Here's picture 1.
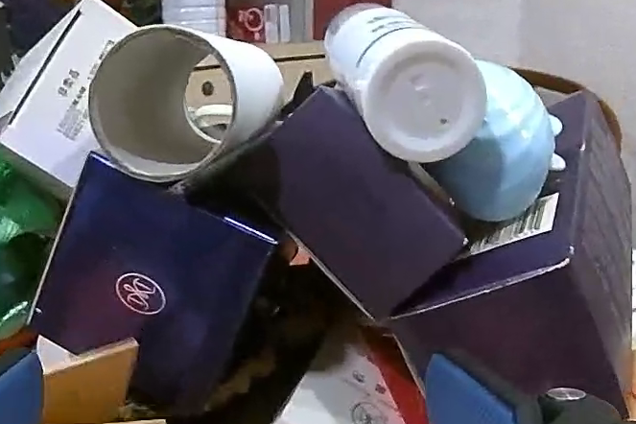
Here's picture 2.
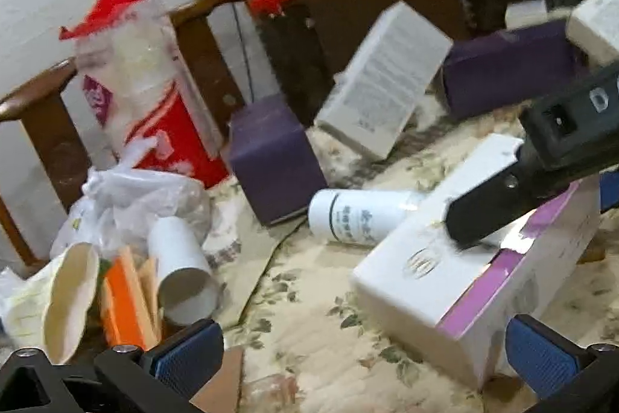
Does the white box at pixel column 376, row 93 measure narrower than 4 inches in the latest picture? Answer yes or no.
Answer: Yes
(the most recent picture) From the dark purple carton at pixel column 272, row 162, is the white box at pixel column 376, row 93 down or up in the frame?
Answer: up
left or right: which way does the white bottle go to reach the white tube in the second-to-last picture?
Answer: left
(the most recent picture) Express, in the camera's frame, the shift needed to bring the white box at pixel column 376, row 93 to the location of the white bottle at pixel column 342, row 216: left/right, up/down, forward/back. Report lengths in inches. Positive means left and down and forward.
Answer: [0.9, 3.8, -2.7]
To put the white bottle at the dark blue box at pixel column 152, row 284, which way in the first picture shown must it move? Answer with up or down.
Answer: down
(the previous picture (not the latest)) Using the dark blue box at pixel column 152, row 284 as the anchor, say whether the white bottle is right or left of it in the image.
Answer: right
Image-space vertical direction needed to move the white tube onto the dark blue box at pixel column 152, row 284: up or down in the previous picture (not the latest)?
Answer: down
